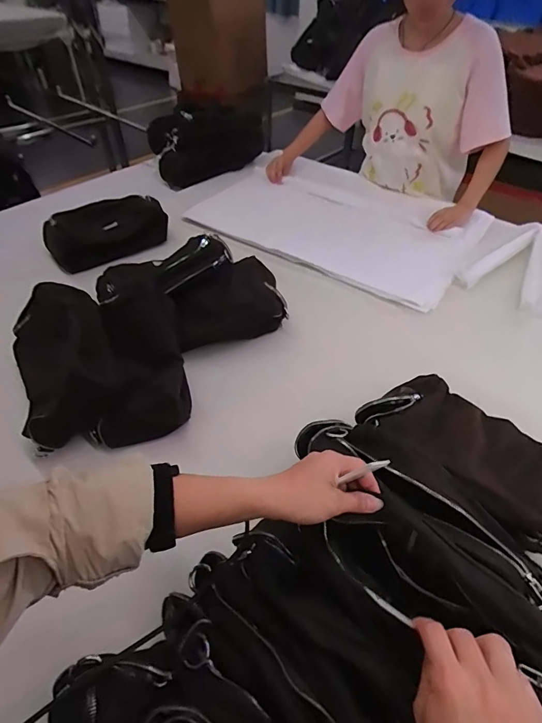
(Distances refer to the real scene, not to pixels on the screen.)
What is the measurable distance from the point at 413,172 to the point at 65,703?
138.3 centimetres

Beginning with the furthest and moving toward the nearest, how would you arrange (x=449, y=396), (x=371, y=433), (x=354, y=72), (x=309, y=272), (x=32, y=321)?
(x=354, y=72), (x=309, y=272), (x=32, y=321), (x=449, y=396), (x=371, y=433)

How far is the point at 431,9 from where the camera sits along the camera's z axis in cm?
101.8

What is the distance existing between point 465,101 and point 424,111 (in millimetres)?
115

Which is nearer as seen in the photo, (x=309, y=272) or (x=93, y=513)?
(x=93, y=513)

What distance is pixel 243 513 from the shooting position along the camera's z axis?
0.376m

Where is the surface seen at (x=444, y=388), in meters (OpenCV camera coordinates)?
(0.274, 0.043, 0.636)

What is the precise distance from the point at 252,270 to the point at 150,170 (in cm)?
83.8

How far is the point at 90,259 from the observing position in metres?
0.959

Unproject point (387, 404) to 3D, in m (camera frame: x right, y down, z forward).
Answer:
(0.168, 0.062, 0.582)

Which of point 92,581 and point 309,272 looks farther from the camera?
point 309,272

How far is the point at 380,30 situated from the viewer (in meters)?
1.130

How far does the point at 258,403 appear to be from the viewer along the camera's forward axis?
732 mm

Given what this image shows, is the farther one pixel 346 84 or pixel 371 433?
pixel 346 84

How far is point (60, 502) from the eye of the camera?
0.321 meters

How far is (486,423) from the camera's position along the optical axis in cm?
59.7

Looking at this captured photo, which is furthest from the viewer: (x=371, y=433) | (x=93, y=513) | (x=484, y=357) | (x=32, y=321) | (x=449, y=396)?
(x=484, y=357)

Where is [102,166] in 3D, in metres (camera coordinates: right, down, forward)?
(-0.865, -1.003, 2.075)

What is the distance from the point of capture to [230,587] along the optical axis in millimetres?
411

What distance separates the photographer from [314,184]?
1.267m

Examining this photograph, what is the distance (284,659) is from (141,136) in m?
2.323

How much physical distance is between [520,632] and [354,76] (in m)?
1.431

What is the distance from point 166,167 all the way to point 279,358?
983mm
